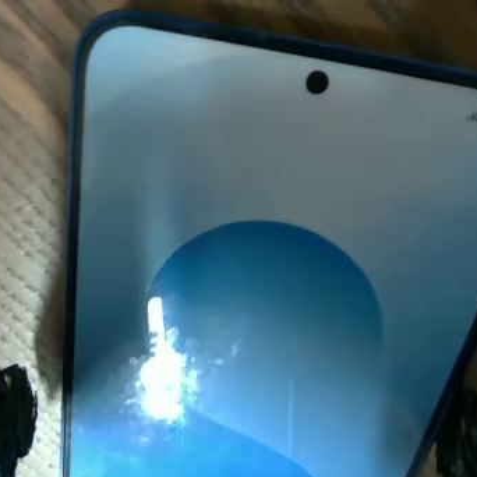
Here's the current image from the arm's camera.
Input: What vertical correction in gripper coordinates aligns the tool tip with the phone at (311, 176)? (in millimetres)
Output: Move the gripper 49 mm up.
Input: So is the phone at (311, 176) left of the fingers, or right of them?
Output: Right!
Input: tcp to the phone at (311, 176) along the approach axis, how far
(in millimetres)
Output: Roughly 5 mm ahead of the tips.
